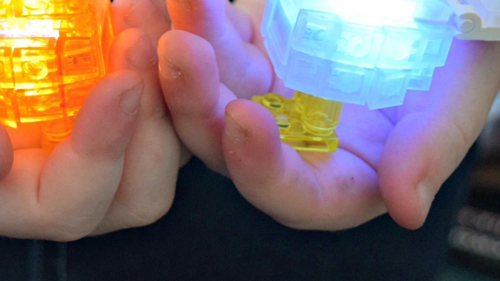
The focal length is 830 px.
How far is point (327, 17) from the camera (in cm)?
16.9
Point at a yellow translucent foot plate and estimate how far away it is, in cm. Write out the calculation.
Position in the image: (297, 123)
Endpoints: (260, 95), (333, 151)
Apparent span = √((333 − 260)² + (151 − 95)²) = 92 px
Physical span ≈ 2.0 cm
Distance = focal length × physical span / apparent span = 830 × 2.0 / 92 = 18.0 cm
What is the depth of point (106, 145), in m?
0.151
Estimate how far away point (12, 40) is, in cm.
16.5
